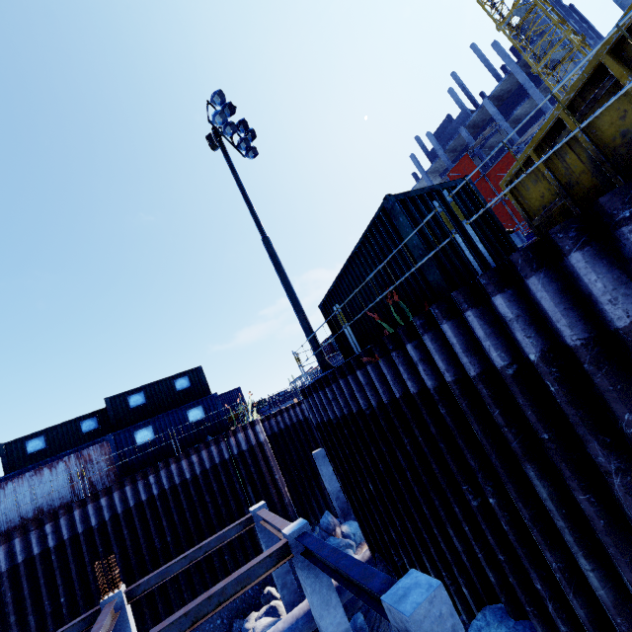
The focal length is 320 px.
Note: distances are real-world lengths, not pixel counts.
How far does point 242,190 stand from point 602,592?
13.8m

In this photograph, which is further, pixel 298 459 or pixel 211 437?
pixel 298 459

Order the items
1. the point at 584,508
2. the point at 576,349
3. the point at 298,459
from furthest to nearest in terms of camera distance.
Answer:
the point at 298,459
the point at 584,508
the point at 576,349

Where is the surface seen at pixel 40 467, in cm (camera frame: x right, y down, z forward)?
(-1374, 757, 1579)

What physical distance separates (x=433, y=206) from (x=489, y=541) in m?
6.65

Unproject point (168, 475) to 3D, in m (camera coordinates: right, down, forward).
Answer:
(-7.28, 7.87, 15.59)

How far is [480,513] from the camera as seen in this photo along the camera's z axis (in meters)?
5.57

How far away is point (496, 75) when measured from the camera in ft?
147

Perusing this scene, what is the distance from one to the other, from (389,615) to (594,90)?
23.7 ft

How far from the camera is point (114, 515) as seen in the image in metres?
14.3

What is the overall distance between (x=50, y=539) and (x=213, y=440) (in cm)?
721

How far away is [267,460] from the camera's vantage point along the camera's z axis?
1734 cm

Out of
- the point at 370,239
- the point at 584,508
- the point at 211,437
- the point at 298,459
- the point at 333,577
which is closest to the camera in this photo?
the point at 584,508

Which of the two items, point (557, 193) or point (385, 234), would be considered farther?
point (385, 234)

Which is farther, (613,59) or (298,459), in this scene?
(298,459)

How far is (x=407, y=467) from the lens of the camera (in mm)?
7027

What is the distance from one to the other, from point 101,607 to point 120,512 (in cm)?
513

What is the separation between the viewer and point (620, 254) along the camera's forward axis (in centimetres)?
319

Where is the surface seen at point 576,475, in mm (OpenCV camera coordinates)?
(3326, 2038, 4039)

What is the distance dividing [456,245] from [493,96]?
1810 inches

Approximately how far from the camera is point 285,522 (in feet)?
30.7

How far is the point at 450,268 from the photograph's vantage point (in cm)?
648

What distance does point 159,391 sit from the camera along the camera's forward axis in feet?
69.8
